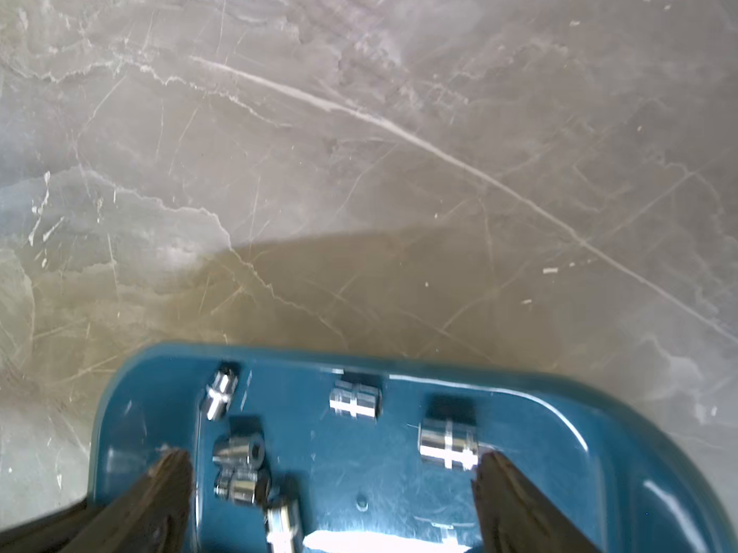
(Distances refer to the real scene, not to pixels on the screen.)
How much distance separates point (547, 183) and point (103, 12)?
0.357 metres

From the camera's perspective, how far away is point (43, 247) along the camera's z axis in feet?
0.880

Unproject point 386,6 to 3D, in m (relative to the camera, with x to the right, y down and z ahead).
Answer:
(0.010, -0.150, 0.213)

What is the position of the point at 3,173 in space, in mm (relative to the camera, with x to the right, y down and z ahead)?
(-338, -89, 284)

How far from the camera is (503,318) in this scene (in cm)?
19.0

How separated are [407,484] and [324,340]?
0.082 meters

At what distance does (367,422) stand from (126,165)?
248 millimetres

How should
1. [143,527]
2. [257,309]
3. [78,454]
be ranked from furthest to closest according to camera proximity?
1. [78,454]
2. [257,309]
3. [143,527]

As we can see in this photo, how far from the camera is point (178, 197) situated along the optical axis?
23.9 cm

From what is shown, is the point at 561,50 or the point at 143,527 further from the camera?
the point at 561,50

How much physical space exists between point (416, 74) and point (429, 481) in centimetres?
20.6

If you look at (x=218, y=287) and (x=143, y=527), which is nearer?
(x=143, y=527)

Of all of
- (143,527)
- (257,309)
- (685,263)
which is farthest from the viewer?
(257,309)

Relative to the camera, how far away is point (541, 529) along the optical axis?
7.3 cm

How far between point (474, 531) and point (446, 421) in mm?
50

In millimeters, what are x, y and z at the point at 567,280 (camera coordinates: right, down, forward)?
(93, 2, 185)

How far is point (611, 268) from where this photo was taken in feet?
0.596

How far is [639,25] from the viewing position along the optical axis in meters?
0.185

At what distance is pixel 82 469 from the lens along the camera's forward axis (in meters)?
0.246

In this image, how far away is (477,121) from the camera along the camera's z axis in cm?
19.8

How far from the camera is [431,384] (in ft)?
0.629

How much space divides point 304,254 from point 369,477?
0.122m
